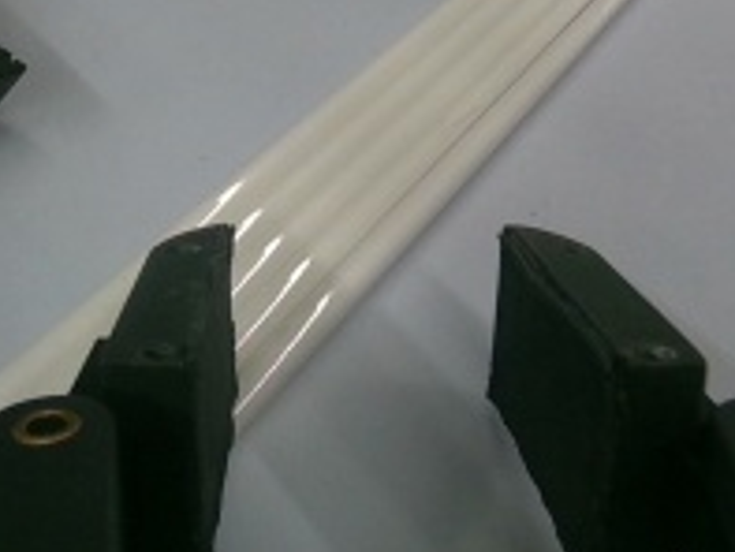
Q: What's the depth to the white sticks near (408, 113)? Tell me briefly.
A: Estimated at 5.2 inches.
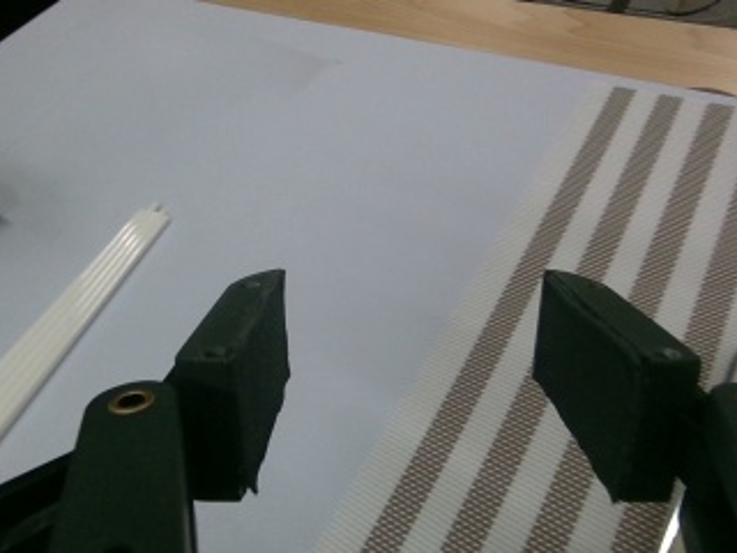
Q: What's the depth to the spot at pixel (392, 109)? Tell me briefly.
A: Estimated at 11.5 inches.
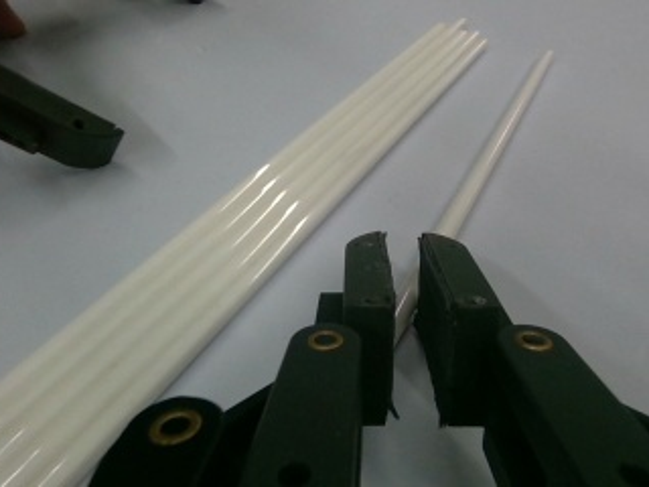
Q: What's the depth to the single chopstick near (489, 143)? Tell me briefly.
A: Estimated at 5.3 inches.
